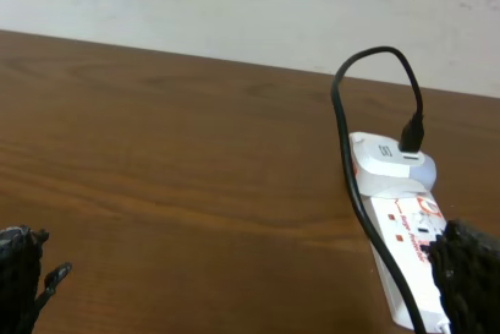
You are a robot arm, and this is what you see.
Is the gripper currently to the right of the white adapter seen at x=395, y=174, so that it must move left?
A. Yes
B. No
B.
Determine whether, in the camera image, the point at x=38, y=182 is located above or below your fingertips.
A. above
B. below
A.
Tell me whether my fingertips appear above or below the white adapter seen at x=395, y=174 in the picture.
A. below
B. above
A.
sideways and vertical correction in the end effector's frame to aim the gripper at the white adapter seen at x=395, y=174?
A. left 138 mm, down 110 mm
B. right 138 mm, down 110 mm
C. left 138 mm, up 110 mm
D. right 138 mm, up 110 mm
B.
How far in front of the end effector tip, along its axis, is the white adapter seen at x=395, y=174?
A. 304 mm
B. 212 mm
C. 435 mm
B.
